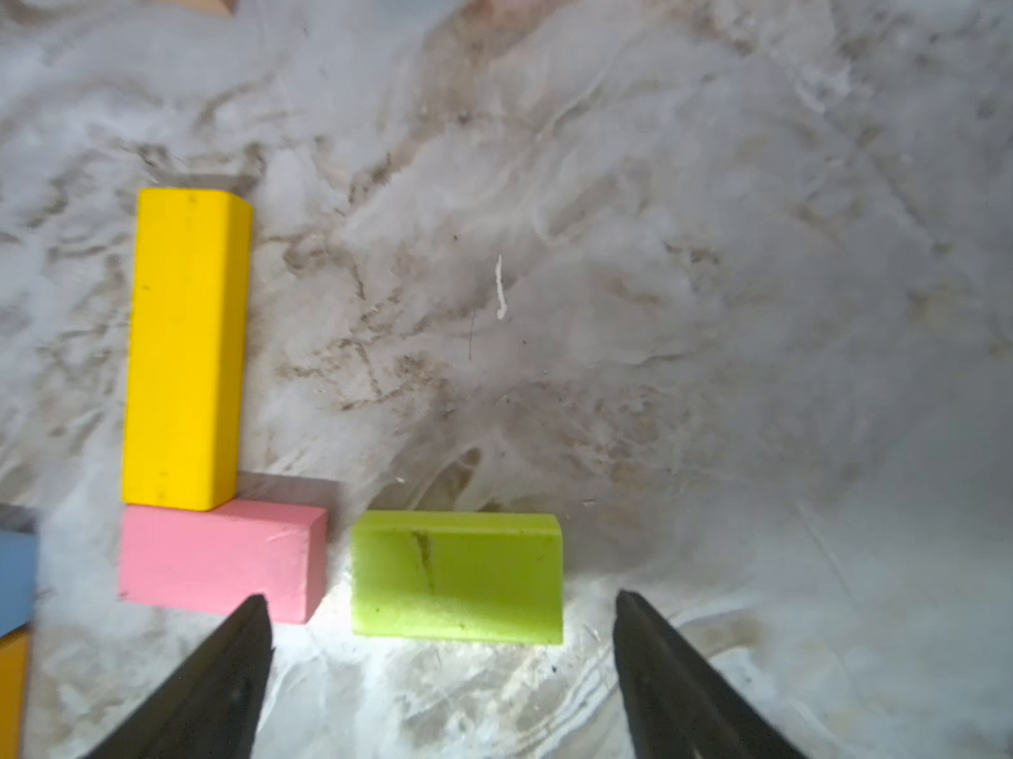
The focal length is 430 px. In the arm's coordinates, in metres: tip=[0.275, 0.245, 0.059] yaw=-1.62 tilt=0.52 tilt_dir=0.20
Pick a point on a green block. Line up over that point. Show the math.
Green block: at (455, 574)
Going straight down, the gripper lands at: (460, 569)
Offset right in the image: about -0.001 m
Offset up in the image: about -0.001 m
Image right, in the arm's axes = (cos(yaw), sin(yaw)) = (cos(-1.62), sin(-1.62)) = (-0.049, -0.999)
Image up, in the arm's axes = (-sin(yaw), cos(yaw)) = (0.999, -0.049)
Move = offset right * image right + offset up * image up = -0.001 * (-0.049, -0.999) + (-0.001) * (0.999, -0.049) = (-0.001, 0.001) m
Target = tip + move = (0.275, 0.245) + (-0.001, 0.001) = (0.274, 0.246) m
Distance to move = sqrt((-0.001)^2 + 0.001^2) = 0.001 m
Lined up already (within 0.02 m)? 0.001 < 0.02, so yes
